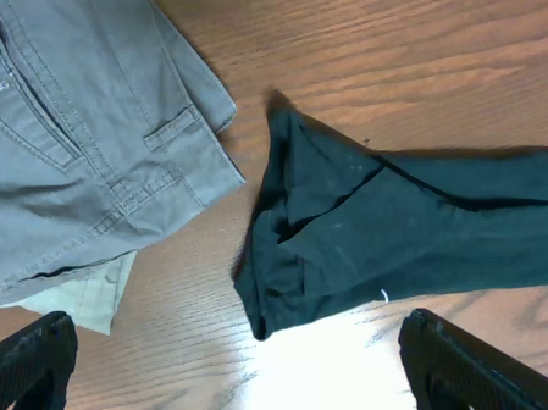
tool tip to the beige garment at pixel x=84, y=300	0.275 m
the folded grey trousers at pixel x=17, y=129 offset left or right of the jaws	0.143 m left
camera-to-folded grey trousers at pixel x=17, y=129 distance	0.255 m
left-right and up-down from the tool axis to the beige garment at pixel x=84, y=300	0.130 m left, 0.156 m down
